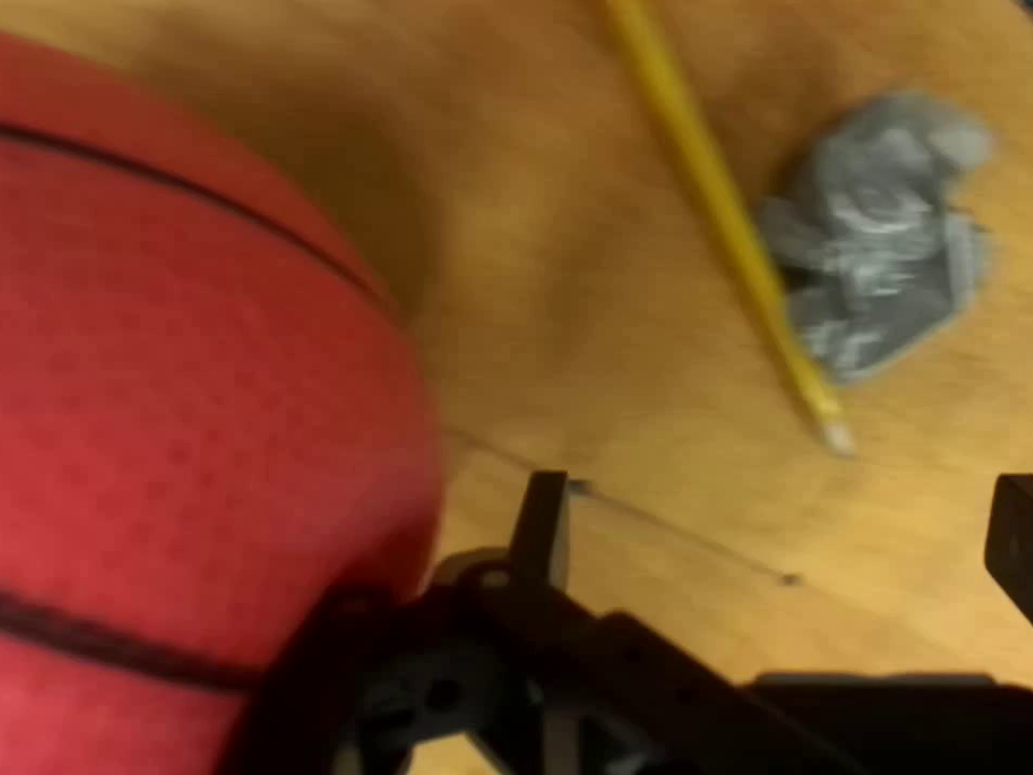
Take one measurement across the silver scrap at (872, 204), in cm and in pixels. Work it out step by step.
Real size ≈ 4.5 cm
Endpoints: (825, 138), (952, 316)
Size in the image = √((952 - 825)² + (316 - 138)²) = 219 px
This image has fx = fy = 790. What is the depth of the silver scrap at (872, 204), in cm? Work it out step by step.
Depth = focal length × real size / size in the image = 790 × 4.5 / 219 = 16.2 cm
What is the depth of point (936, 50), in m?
0.17
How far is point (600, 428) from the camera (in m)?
0.18
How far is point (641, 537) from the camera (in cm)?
20.0
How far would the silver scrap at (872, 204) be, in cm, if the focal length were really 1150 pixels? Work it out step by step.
Depth = focal length × real size / size in the image = 1150 × 4.5 / 219 = 23.6 cm
